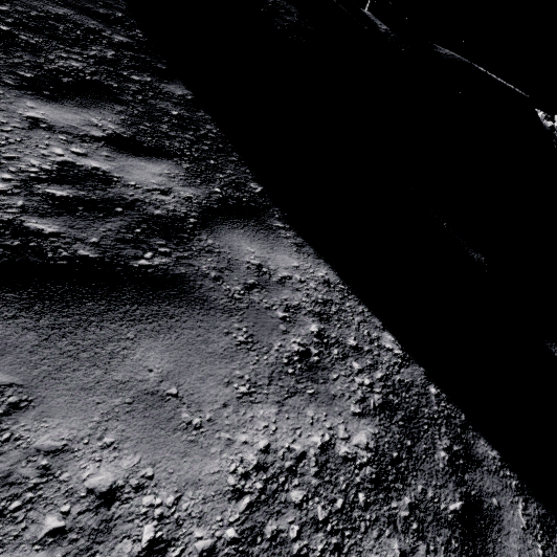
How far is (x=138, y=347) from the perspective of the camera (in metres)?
1.87

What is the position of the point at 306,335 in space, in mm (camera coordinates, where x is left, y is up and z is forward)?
(-218, -437, 2486)

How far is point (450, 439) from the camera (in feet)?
7.61

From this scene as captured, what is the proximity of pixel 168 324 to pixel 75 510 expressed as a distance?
3.27 feet

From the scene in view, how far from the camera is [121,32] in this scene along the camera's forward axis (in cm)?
512

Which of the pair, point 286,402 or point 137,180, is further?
point 137,180

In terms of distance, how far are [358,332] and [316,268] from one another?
78cm

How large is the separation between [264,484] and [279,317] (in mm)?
1160

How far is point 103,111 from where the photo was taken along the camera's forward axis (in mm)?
3691

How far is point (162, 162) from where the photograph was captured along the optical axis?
3471 millimetres

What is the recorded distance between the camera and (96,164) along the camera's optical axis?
9.75ft

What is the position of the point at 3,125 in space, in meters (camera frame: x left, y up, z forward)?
(2.12, 1.18, 2.84)

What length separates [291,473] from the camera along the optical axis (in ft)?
5.51

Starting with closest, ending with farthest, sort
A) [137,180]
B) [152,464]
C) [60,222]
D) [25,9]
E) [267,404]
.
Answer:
[152,464] < [267,404] < [60,222] < [137,180] < [25,9]

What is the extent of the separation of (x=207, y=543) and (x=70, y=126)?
3.48m

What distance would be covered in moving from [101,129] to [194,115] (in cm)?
127

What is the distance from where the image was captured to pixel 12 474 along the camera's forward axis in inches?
50.3

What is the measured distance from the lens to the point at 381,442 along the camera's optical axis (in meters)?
2.05

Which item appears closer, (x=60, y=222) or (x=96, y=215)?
(x=60, y=222)

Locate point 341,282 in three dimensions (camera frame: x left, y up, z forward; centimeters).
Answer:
(-63, -5, 326)

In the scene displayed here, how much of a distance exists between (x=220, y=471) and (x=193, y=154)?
3.27 metres

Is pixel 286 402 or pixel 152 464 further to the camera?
pixel 286 402

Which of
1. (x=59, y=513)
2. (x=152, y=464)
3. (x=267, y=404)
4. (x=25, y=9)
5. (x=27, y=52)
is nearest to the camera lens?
(x=59, y=513)
